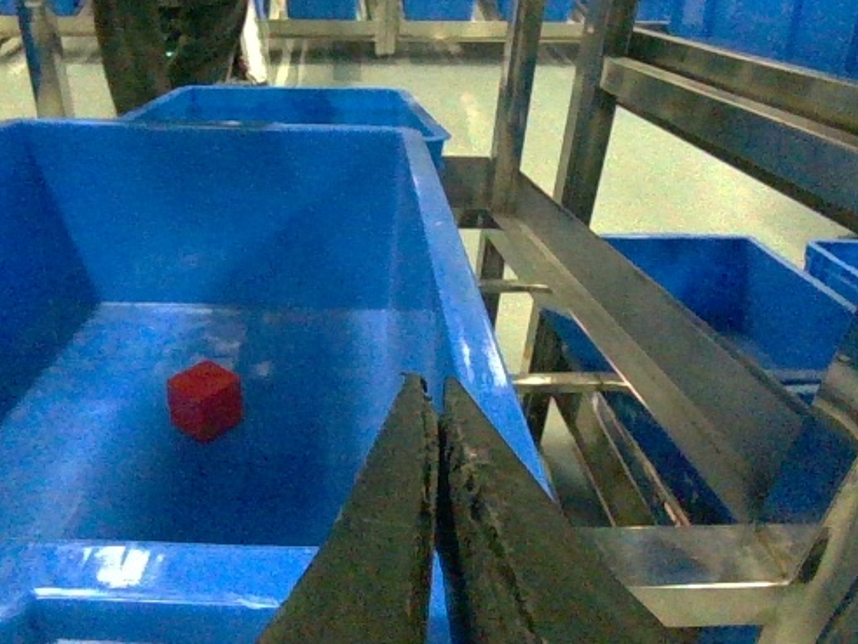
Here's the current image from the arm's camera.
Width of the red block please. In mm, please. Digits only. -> 49
